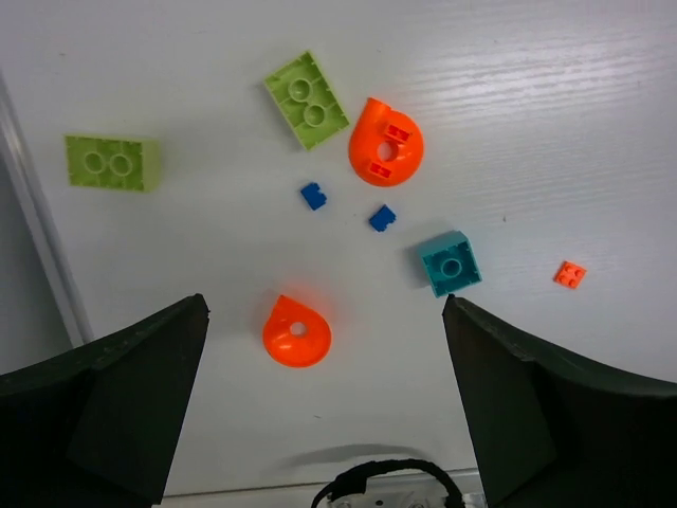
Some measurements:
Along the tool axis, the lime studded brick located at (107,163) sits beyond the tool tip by 119 mm.
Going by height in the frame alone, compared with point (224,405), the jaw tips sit higher.
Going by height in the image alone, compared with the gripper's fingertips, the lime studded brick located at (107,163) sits higher.
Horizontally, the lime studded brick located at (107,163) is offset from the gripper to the left.
